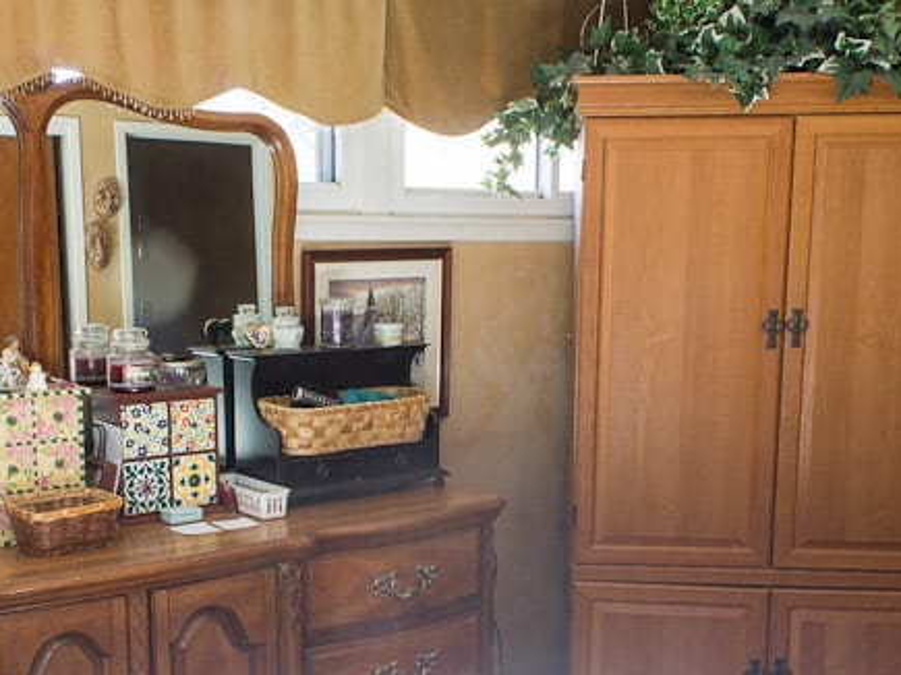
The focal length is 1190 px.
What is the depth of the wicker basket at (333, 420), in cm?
264.3
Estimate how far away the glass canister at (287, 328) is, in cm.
274.8
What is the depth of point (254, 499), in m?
2.54
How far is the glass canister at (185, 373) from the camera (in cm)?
257.4
